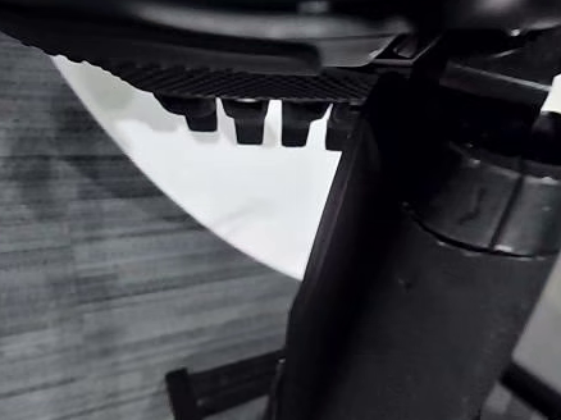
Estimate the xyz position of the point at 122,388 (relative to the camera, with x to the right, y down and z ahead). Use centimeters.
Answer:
(-30.4, 34.4, 74.4)

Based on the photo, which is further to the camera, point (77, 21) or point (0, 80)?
point (0, 80)

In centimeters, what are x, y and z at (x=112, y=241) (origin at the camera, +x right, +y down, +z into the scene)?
(-28.7, 5.5, 66.1)

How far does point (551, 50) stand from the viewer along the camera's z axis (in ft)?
0.154

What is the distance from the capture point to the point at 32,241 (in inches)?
24.22

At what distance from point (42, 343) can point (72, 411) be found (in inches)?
6.10

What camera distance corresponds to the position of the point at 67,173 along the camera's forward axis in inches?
23.97

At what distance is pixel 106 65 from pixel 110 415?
0.857 meters

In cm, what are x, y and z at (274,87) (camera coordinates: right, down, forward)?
(-0.1, -2.5, 8.1)

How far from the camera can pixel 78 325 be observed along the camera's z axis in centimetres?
67.6

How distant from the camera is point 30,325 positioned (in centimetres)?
64.5

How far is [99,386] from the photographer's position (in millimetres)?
722

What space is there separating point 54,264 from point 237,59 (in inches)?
27.29

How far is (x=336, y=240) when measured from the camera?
5.5 centimetres

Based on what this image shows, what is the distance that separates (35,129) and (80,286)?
26.2 centimetres

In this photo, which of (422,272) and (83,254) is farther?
(83,254)

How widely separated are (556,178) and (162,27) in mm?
50

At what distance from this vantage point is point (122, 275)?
682 millimetres

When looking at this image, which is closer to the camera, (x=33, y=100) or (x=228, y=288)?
(x=33, y=100)

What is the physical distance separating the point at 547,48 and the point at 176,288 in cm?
74.0

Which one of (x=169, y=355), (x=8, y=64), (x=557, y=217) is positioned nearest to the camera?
(x=557, y=217)

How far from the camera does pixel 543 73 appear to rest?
4.8 centimetres

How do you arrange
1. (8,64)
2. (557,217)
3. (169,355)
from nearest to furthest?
1. (557,217)
2. (8,64)
3. (169,355)
